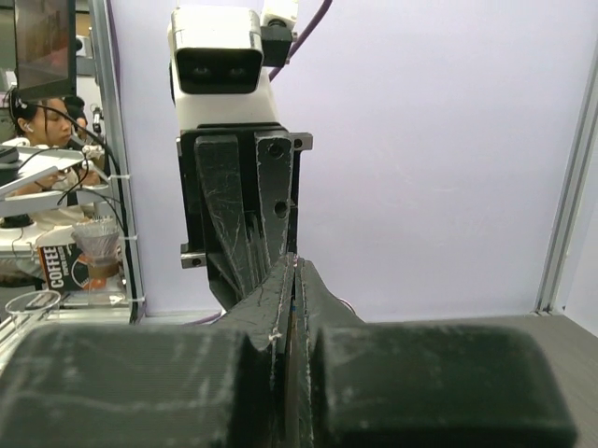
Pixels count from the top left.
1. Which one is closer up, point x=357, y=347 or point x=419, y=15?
Point x=357, y=347
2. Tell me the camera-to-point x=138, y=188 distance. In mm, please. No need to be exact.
763 millimeters
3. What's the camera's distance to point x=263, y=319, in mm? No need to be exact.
84 millimeters
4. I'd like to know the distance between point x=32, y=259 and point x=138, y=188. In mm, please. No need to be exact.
727 millimeters
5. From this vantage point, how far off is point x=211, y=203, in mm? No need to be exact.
193 millimeters
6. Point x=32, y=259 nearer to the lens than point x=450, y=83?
No
